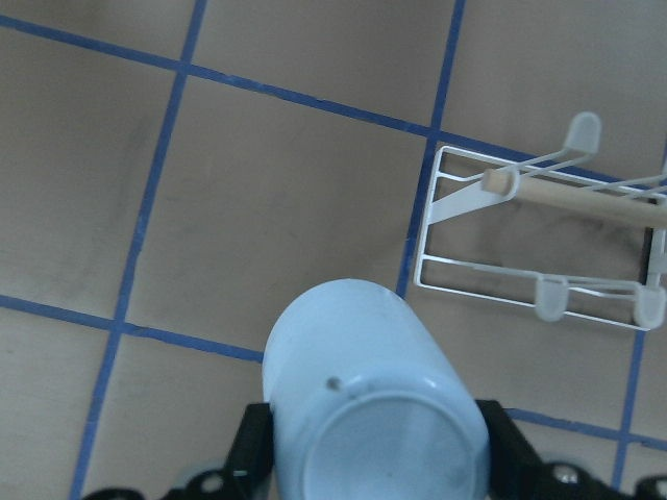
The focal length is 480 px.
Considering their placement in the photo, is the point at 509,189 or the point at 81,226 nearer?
the point at 509,189

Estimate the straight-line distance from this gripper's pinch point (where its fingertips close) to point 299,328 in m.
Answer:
0.041

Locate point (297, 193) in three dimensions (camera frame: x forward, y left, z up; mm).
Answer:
(437, 34, 53)

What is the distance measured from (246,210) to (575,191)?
0.875 feet

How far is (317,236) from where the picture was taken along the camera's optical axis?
1.435 ft

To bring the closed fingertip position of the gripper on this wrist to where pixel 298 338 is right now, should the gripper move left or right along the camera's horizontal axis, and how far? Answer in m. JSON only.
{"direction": "left", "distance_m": 0.025}

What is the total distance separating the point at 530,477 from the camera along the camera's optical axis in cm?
11.2

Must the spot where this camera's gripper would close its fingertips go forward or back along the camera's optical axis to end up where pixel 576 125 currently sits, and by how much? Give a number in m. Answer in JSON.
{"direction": "forward", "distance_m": 0.137}

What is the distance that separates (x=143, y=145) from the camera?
1.397ft

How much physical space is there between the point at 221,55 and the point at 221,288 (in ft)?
0.683

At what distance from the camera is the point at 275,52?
0.437 metres

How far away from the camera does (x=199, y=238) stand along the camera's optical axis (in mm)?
428

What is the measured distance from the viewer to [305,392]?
13.3cm

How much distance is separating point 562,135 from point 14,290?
0.513 metres

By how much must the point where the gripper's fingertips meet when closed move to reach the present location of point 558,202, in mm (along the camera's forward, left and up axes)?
(118, -116, 86)

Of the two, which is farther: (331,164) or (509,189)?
(331,164)

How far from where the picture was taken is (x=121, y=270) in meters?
0.421

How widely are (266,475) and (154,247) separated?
32.3cm

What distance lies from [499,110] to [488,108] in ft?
0.037

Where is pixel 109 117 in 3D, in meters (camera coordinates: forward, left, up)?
(0.424, 0.197, 0.118)

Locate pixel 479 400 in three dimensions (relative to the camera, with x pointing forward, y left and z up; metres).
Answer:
(0.150, -0.045, -0.046)

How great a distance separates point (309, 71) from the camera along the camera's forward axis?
440 mm

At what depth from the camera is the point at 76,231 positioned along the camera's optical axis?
419 millimetres

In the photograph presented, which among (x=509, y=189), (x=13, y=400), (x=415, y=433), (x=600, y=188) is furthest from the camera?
(x=600, y=188)

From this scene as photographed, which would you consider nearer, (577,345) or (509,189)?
(509,189)

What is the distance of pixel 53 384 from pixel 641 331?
536 millimetres

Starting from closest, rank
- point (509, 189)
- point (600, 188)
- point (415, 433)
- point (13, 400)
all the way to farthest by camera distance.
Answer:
1. point (415, 433)
2. point (509, 189)
3. point (13, 400)
4. point (600, 188)
